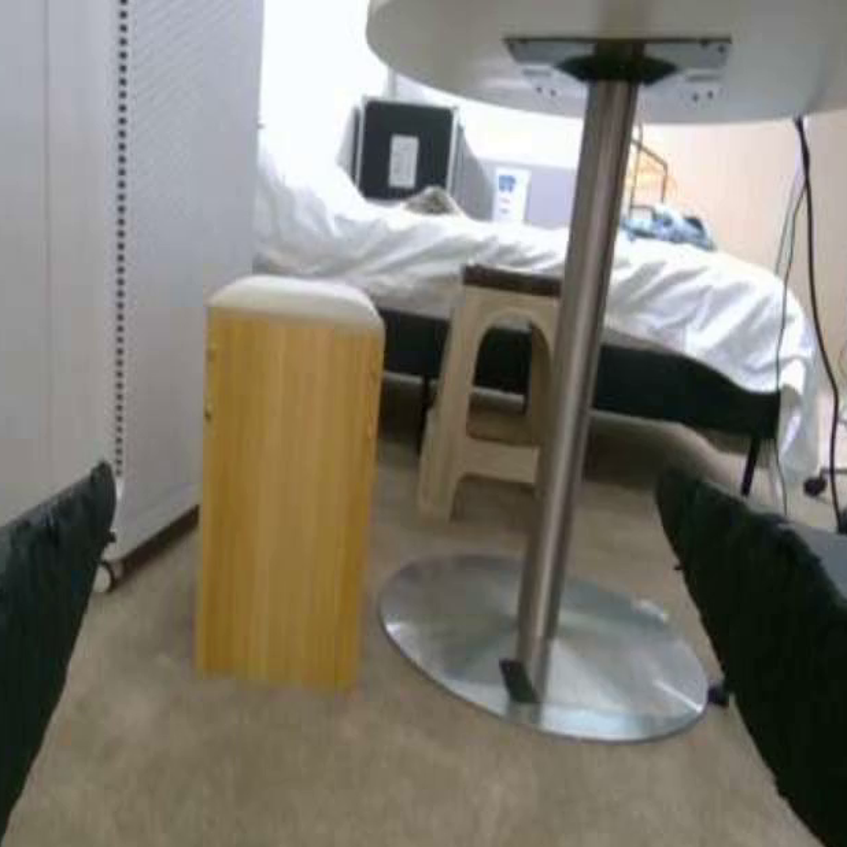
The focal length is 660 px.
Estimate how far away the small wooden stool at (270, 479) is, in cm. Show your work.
True size ≈ 22.8 cm
Edge pixels: (205, 475), (370, 487)
Apparent size = √((370 - 205)² + (487 - 475)²) = 165 px
Distance from the camera = focal length × true size / apparent size = 660 × 22.8 / 165 = 91.2 cm
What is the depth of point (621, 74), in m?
0.945
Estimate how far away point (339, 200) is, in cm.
207.7
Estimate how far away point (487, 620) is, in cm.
117.8
